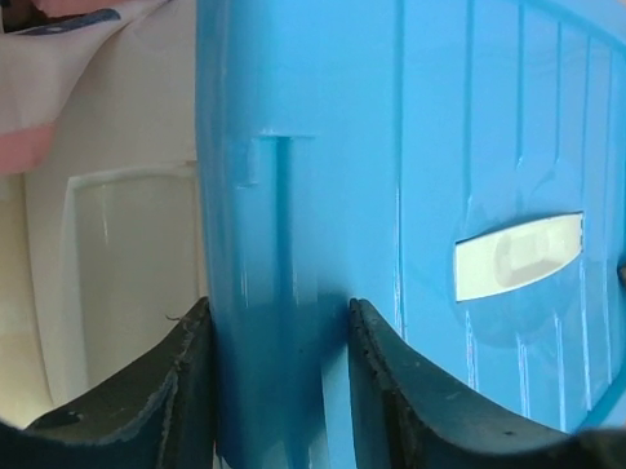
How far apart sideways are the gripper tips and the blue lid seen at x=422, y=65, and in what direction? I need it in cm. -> right: 4.0 cm
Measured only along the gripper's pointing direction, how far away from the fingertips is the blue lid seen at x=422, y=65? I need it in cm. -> 6.2 cm
